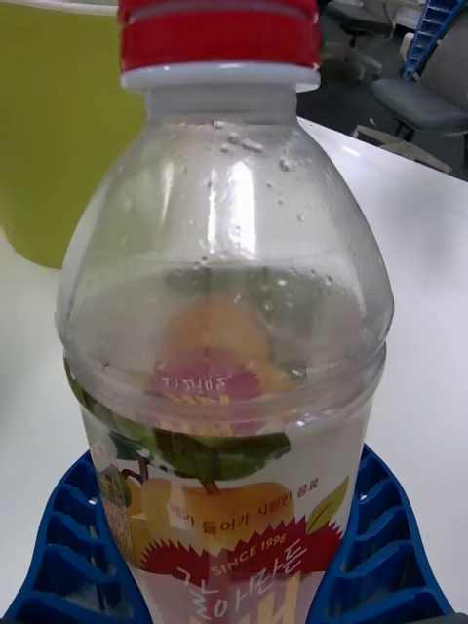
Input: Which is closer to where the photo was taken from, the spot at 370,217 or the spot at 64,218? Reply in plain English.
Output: The spot at 64,218 is the nearer one.
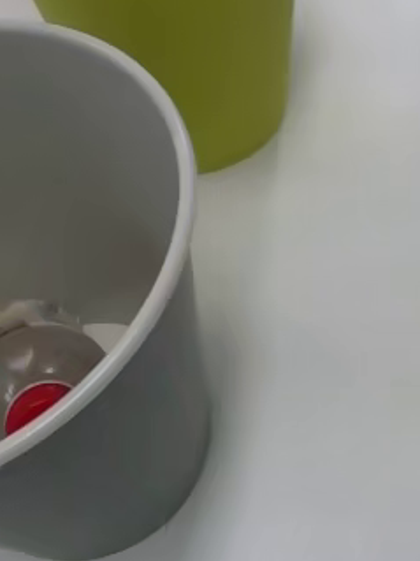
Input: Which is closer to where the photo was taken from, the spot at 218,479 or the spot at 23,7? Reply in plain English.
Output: The spot at 218,479 is the nearer one.
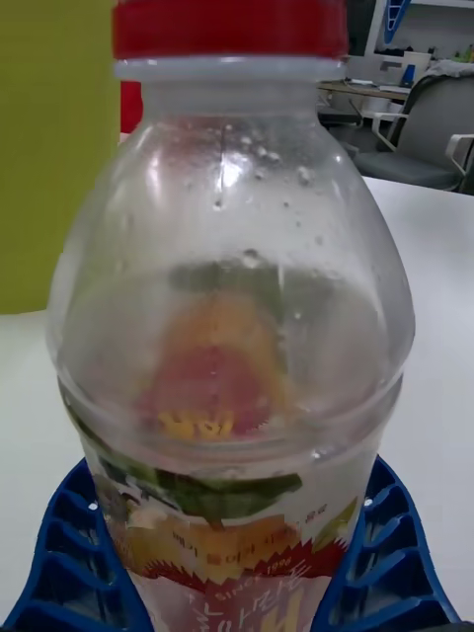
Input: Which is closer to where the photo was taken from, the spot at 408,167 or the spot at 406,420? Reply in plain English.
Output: The spot at 406,420 is the nearer one.
